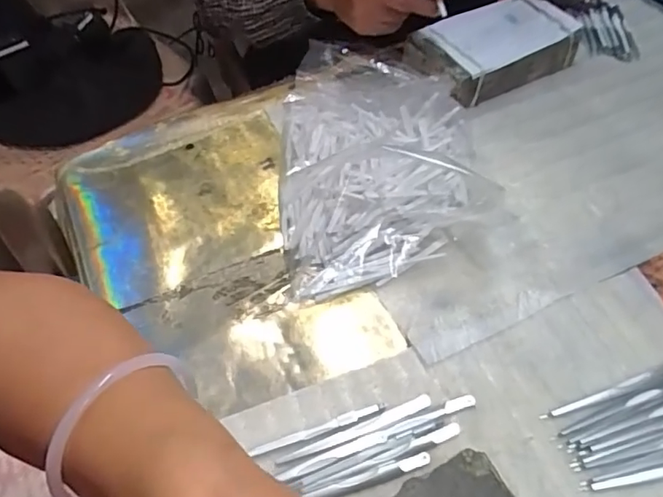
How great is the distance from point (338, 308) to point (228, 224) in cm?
12.5

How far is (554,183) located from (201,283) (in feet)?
1.009

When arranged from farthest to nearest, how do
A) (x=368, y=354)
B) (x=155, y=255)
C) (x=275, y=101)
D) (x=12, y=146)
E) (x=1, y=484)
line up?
(x=12, y=146)
(x=1, y=484)
(x=275, y=101)
(x=155, y=255)
(x=368, y=354)

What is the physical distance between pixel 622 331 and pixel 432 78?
250 millimetres

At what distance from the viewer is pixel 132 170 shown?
19.30 inches

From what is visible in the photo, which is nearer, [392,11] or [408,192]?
[408,192]

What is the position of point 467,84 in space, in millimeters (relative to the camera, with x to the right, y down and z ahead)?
(128, -154, 493)

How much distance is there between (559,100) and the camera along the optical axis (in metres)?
0.523

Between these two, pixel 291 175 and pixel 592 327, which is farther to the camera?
pixel 291 175

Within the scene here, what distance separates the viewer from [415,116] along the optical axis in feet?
1.439

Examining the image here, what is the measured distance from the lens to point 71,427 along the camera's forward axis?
0.183m

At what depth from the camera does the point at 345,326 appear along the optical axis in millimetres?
381

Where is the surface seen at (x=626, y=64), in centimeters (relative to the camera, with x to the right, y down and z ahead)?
(31.0, -19.3, 55.2)

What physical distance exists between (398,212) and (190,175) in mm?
202

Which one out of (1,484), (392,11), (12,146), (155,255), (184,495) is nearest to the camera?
(184,495)

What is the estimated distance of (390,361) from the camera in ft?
1.187

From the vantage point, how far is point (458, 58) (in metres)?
0.513

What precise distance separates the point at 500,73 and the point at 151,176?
1.129 feet

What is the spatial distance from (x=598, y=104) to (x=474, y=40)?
137 mm

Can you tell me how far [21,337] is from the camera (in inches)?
8.81

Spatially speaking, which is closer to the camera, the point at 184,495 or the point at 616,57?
the point at 184,495

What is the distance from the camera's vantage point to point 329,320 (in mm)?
386

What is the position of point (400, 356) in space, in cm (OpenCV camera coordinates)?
(4.8, 7.5, 36.3)
